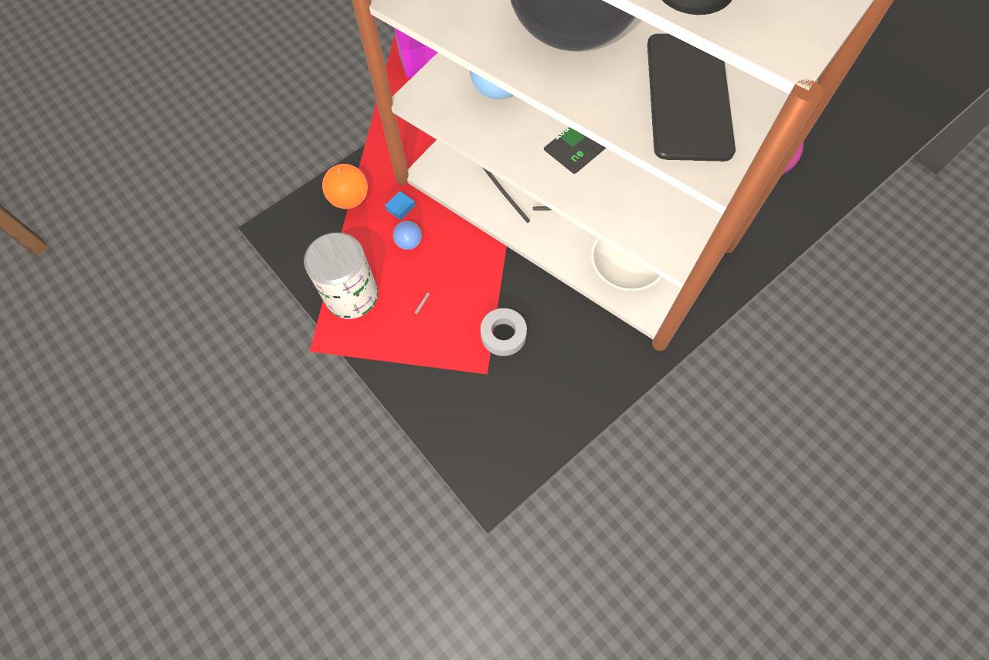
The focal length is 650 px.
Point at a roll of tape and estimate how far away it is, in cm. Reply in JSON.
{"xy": [507, 319], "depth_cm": 87.2}
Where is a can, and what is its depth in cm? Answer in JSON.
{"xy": [341, 275], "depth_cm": 79.4}
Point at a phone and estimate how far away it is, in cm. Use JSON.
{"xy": [688, 102], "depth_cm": 62.8}
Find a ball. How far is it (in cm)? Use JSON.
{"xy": [407, 235], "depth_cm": 90.1}
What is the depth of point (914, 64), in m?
1.065
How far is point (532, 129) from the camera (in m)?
0.816
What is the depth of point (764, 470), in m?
1.676
